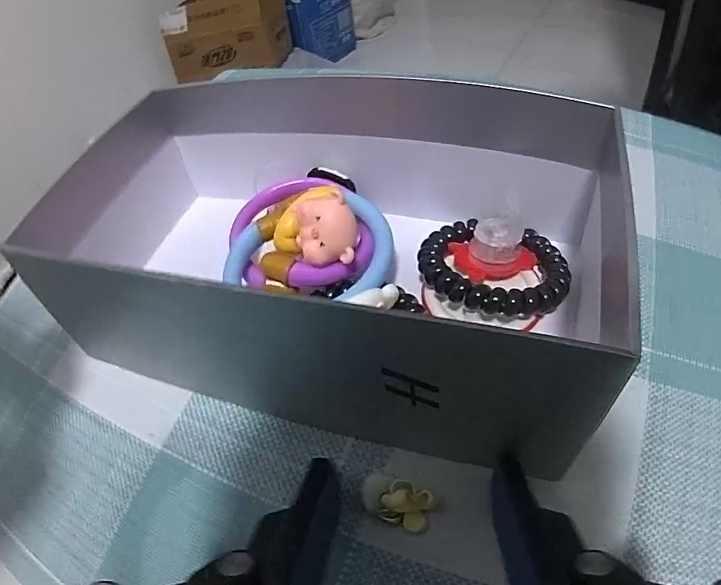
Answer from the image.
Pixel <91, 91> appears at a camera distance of 0.890 metres.
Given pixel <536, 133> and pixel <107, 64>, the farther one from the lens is pixel <107, 64>.
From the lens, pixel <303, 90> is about 0.157 metres away.
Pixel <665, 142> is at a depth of 0.213 metres.
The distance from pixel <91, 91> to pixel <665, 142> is 1.106 metres.
